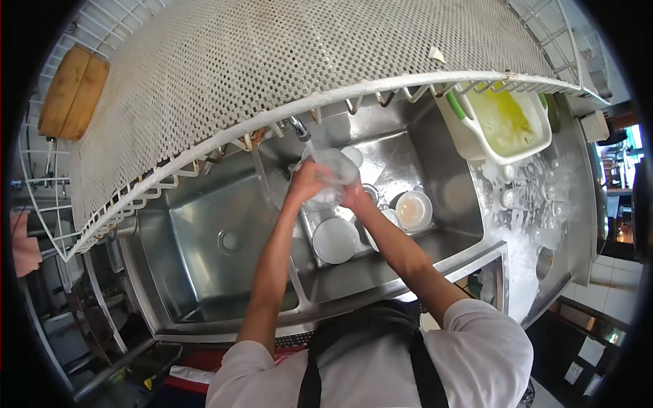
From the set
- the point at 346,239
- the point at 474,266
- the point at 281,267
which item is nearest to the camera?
the point at 281,267

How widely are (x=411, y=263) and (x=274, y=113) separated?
1.310ft

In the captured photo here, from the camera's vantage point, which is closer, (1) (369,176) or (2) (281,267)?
(2) (281,267)

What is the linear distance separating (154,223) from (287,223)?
86.9 cm

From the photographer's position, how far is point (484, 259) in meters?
0.526

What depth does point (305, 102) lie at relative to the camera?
86 mm

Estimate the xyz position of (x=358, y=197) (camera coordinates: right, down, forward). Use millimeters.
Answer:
(71, -34, 529)

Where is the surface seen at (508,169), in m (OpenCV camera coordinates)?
(0.631, -0.146, 0.530)

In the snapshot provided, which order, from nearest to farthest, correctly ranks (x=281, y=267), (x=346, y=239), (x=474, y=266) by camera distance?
1. (x=281, y=267)
2. (x=474, y=266)
3. (x=346, y=239)

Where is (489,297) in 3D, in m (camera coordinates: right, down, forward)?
(0.790, 0.431, 0.744)

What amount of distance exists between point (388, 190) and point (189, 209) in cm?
90.8

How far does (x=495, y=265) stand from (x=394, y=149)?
0.682 metres

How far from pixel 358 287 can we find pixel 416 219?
15.93 inches

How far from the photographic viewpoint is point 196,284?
2.500 feet

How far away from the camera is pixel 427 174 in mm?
919

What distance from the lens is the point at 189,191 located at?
761 millimetres

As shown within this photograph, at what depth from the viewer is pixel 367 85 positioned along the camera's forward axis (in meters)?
0.085

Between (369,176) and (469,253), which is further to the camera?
(369,176)

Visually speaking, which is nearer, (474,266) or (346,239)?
(474,266)

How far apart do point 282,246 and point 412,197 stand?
0.693m

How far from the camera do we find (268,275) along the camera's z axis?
0.386 meters

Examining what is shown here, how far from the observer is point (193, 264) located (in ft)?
2.471

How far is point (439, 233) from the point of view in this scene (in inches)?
36.24
